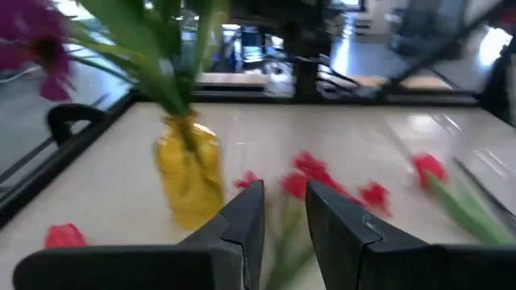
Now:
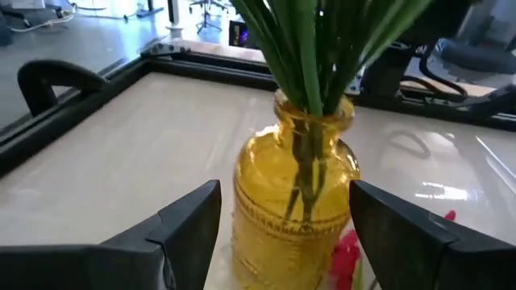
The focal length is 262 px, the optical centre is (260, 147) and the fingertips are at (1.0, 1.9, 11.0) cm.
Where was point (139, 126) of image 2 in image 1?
[133, 141]
